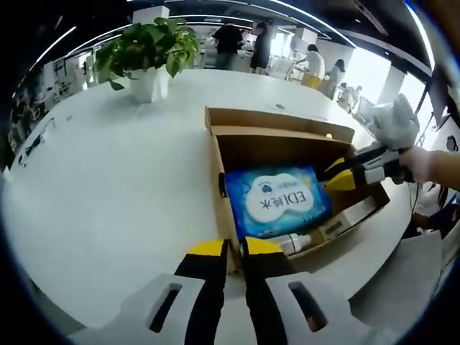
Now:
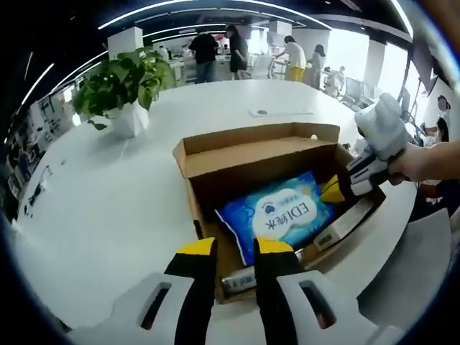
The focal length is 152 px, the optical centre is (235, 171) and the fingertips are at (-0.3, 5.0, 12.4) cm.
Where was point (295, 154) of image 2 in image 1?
[313, 142]
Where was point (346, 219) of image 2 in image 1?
[353, 211]
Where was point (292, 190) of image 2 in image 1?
[292, 176]
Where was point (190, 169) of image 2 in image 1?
[216, 130]
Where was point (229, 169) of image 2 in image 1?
[255, 137]
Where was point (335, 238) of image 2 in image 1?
[345, 226]
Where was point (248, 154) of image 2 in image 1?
[270, 132]
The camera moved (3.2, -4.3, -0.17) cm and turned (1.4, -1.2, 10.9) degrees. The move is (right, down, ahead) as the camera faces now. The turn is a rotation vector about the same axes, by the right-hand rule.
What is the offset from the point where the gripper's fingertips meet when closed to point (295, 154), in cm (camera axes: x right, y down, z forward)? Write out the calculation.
Same point in image 1: (313, 142)
Lens distortion: too large to triangulate
Estimated depth: about 23.5 cm
Right of the camera: about 9.8 cm
Down from the camera: about -2.7 cm
From the fingertips = (right, down, depth) - fingertips = (9.8, -2.7, 23.5) - (-0.3, 5.0, 12.4) = (10.1, -7.7, 11.1) cm
Between the fingers? no
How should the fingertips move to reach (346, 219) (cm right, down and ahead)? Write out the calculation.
Same point in image 1: (353, 211)
Lens distortion: too large to triangulate
Estimated depth: about 16.9 cm
Right of the camera: about 16.2 cm
Down from the camera: about 7.0 cm
From the fingertips = (right, down, depth) - fingertips = (16.2, 7.0, 16.9) - (-0.3, 5.0, 12.4) = (16.5, 2.0, 4.5) cm
Between the fingers? no
